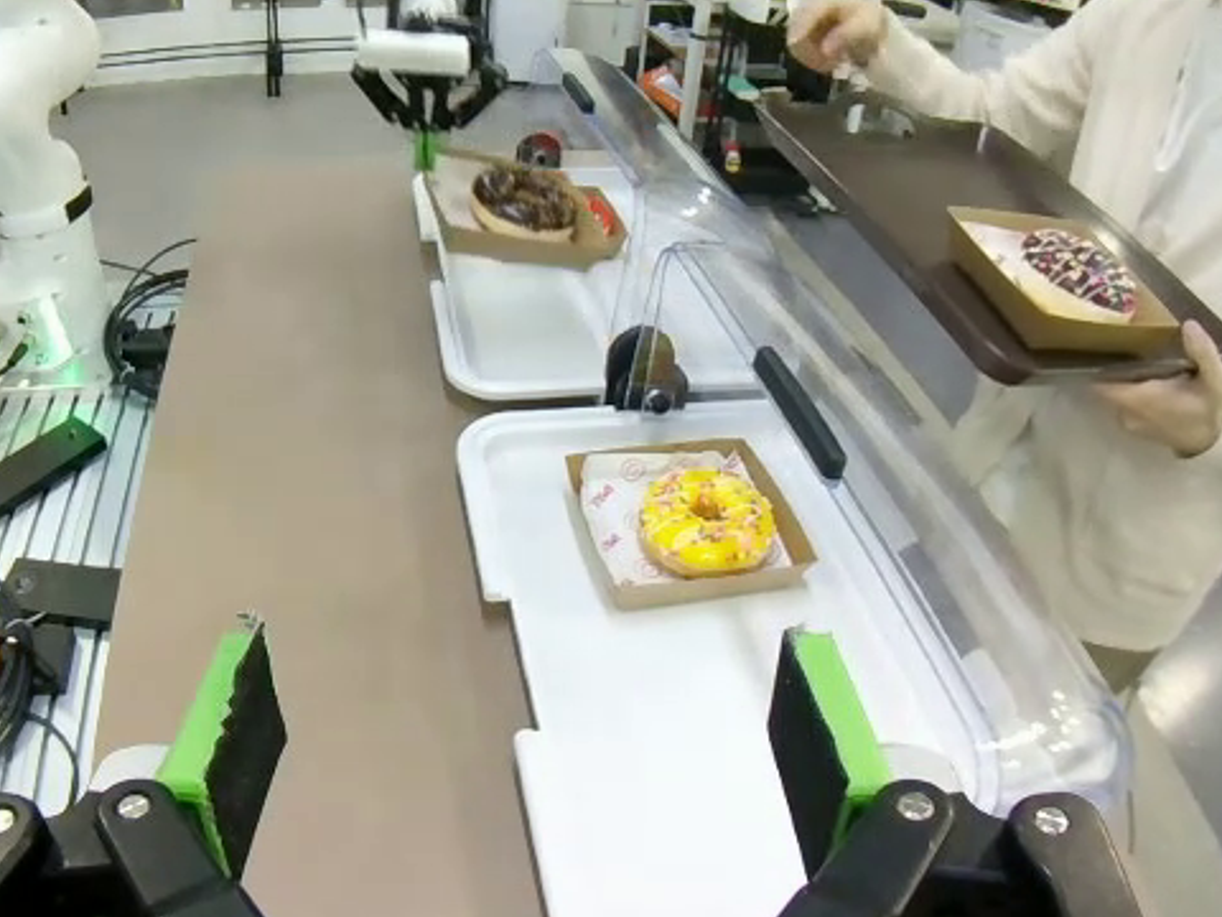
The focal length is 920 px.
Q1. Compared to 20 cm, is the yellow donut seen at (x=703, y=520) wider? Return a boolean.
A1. false

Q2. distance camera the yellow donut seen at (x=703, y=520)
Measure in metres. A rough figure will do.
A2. 0.60 m

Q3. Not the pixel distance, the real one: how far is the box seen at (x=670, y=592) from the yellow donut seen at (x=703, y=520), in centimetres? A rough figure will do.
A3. 6 cm

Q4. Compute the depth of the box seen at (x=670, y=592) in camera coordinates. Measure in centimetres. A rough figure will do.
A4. 57 cm

